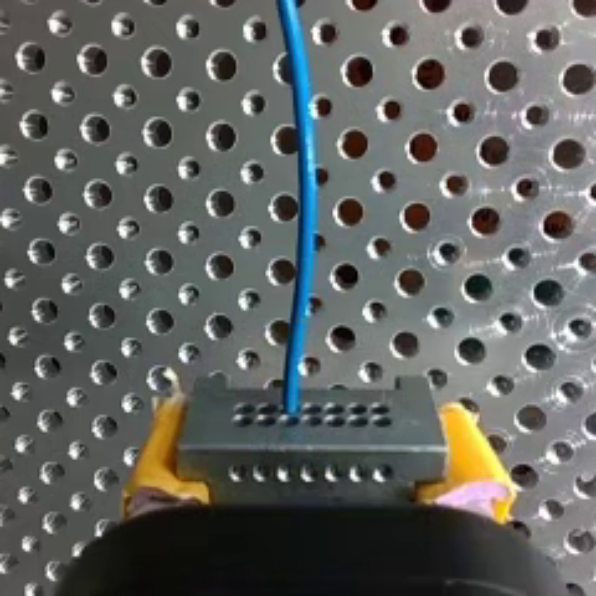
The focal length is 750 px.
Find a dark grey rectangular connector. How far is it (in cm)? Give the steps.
Location: (351, 453)
Endpoints: (180, 440), (445, 440)
Size in the image = 445 − 180 = 265 px
Physical size ≈ 4.3 cm
Depth = focal length × physical size ÷ size in the image = 750 × 4.3 ÷ 265 = 12.2 cm
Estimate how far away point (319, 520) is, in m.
0.089
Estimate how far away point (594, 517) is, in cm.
23.9
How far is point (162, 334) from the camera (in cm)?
24.8
